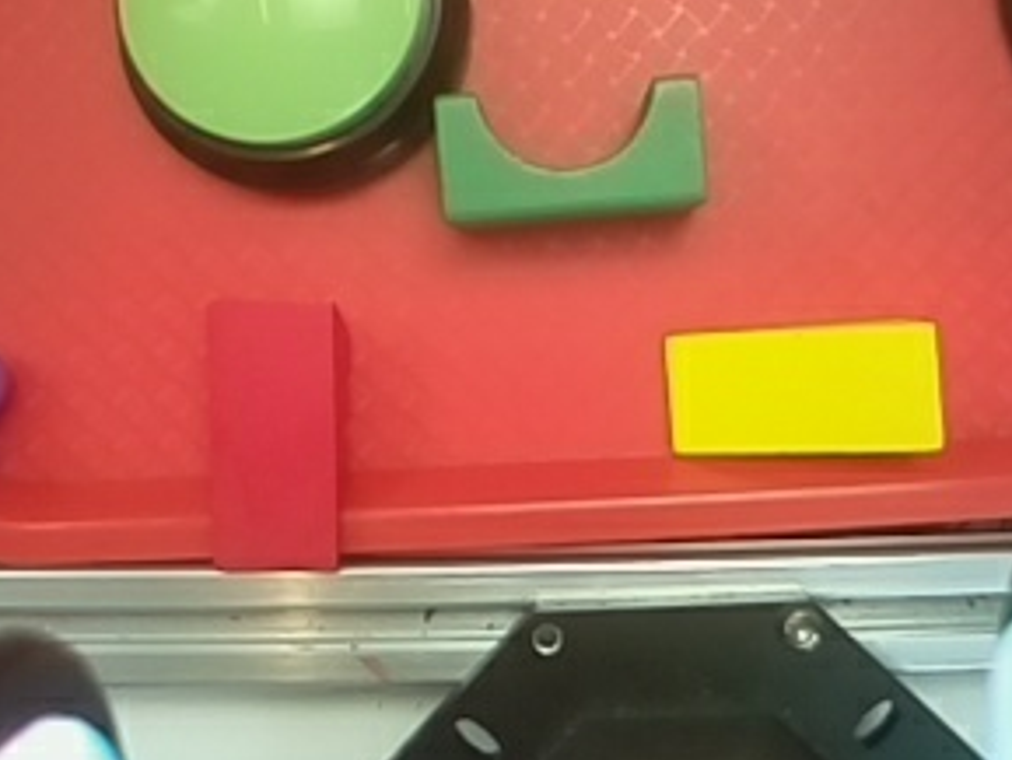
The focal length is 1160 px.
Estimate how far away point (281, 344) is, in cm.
26.4
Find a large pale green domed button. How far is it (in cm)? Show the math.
Pixel: (278, 1)
Opposite edges: (117, 1), (449, 1)
Size in the image = 449 − 117 = 332 px
Actual size ≈ 7.4 cm
Depth = focal length × actual size / size in the image = 1160 × 7.4 / 332 = 25.9 cm
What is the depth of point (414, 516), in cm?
27.5
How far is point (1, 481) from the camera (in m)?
0.287
